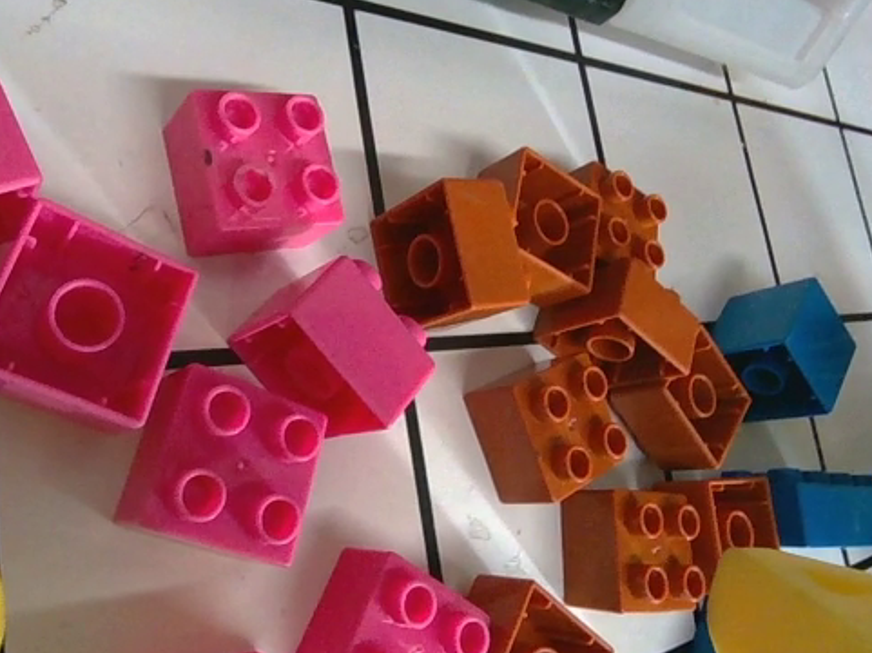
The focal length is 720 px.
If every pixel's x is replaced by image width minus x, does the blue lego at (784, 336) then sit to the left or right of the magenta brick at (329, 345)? left
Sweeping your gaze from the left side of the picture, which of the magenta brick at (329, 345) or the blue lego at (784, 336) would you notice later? the blue lego
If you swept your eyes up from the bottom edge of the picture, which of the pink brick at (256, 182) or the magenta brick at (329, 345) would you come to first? the magenta brick
